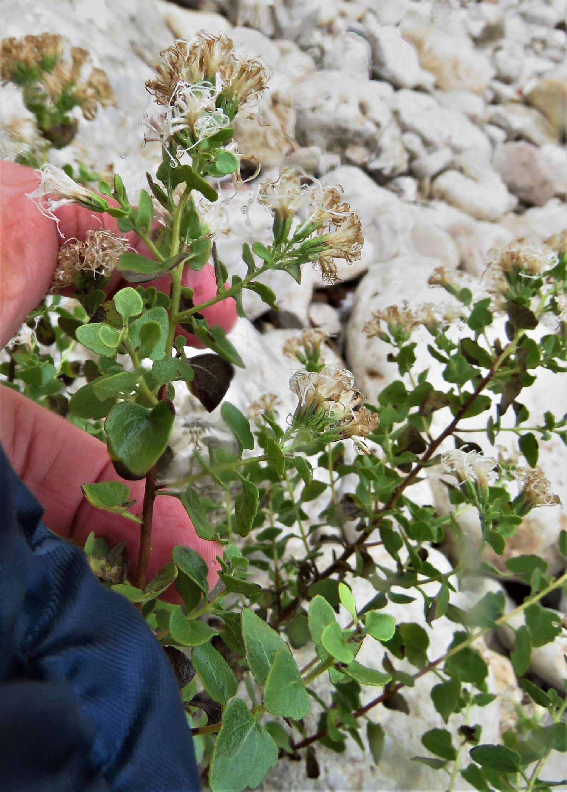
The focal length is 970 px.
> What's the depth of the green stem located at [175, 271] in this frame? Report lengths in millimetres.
157
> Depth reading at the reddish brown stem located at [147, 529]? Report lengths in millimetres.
170
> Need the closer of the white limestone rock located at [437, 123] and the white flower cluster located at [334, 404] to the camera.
white flower cluster
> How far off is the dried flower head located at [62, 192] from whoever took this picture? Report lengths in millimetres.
158
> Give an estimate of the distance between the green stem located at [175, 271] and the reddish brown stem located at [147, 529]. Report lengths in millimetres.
46
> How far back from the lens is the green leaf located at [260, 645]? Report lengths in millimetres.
151
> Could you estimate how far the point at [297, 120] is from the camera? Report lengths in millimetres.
585
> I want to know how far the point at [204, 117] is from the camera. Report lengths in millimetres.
147
